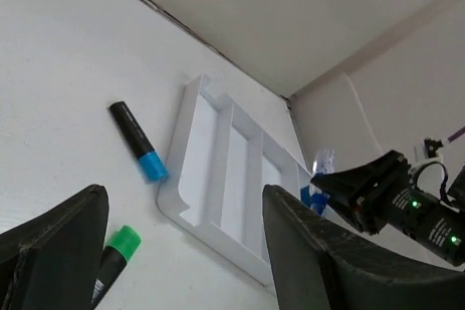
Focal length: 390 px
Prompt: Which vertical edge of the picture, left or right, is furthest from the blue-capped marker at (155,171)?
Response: right

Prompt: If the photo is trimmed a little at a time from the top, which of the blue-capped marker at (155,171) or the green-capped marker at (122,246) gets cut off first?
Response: the blue-capped marker

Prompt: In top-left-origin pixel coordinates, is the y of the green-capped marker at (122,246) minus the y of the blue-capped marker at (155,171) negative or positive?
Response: positive

